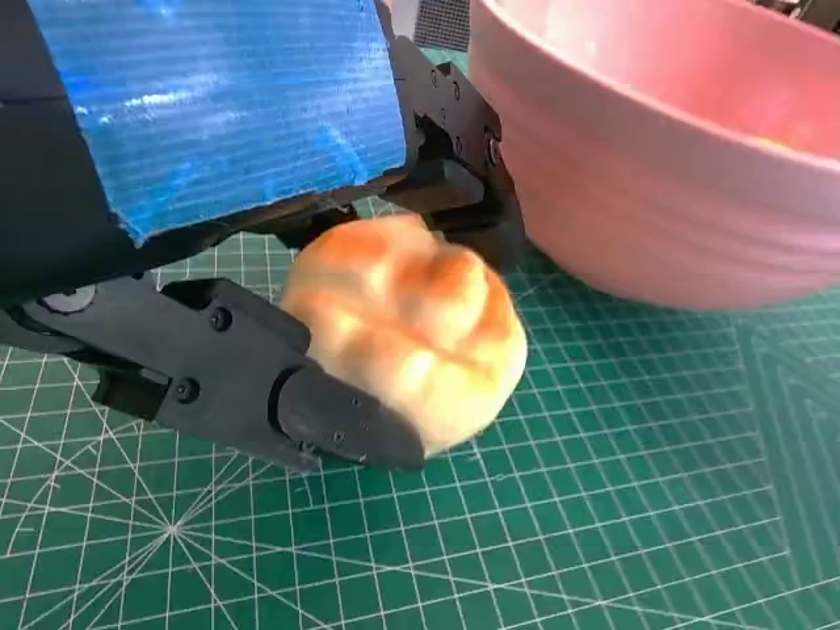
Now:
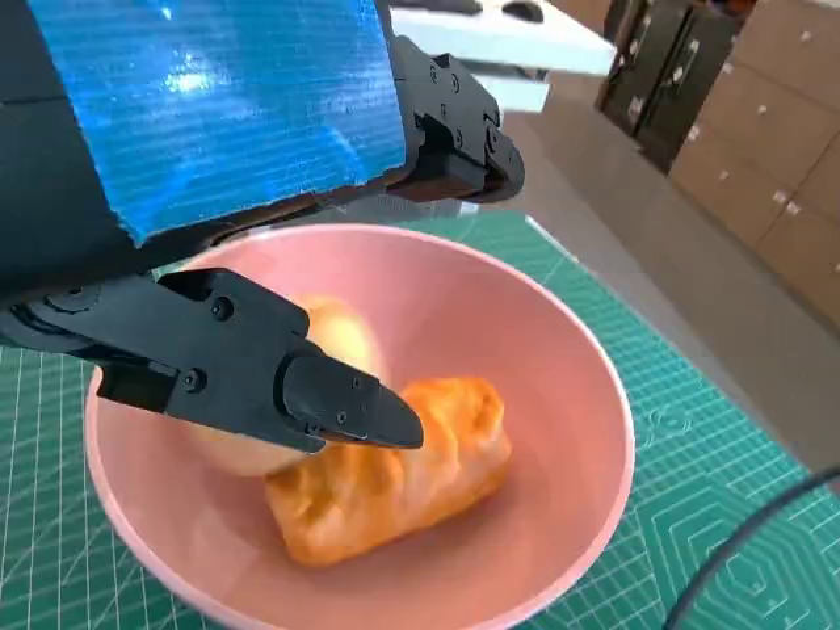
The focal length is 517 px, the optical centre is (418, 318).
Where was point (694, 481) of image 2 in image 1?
out of view
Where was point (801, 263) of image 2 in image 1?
out of view
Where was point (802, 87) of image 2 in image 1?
out of view
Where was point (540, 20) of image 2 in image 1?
out of view
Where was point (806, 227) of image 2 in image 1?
out of view
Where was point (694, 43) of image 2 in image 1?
out of view
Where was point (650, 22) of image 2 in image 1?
out of view
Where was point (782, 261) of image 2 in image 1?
out of view
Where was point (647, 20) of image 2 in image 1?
out of view
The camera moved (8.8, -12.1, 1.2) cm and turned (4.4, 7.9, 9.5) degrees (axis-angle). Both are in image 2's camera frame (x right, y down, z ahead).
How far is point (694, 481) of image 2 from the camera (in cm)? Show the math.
In image 1: out of view, so can't triangulate
Depth by eye ~ 29.1 cm
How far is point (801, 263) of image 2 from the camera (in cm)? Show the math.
In image 1: out of view, so can't triangulate
Depth by eye ~ 170.7 cm
